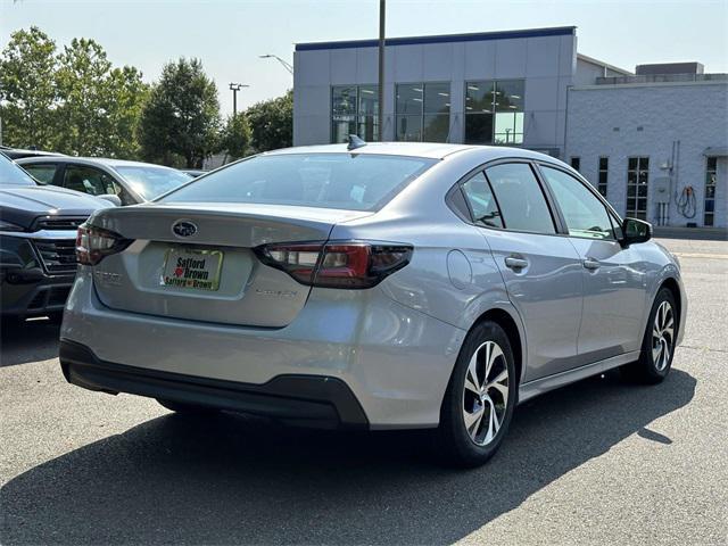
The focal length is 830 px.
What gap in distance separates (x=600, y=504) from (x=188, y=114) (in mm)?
54183

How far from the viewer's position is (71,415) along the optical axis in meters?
4.96

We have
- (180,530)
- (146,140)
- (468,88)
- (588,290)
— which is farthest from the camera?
(146,140)

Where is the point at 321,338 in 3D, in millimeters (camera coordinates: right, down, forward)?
(-177, 271, 3449)

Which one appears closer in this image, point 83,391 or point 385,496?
point 385,496

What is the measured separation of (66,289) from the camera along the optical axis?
6.76 metres

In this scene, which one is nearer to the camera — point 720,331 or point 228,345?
point 228,345

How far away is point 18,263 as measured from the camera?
654 centimetres

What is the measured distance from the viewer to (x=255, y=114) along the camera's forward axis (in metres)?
69.9

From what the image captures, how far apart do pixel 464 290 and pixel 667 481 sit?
4.62ft

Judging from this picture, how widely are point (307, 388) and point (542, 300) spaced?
5.65ft

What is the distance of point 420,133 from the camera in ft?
131

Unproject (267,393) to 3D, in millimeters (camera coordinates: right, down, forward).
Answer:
(-405, 506, 3516)

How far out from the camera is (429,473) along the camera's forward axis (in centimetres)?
413

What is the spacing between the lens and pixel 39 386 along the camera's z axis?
18.4 feet

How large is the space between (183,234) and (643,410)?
3.38 m

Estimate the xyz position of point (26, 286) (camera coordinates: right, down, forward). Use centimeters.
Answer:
(-265, 10, 654)

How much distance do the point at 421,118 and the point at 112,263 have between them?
122 feet

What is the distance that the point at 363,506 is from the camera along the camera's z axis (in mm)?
3691

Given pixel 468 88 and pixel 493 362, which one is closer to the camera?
pixel 493 362

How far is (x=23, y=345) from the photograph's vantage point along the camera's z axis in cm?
700

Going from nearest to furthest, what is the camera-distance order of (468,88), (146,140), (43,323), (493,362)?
(493,362) < (43,323) < (468,88) < (146,140)

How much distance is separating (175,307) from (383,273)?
0.97 meters
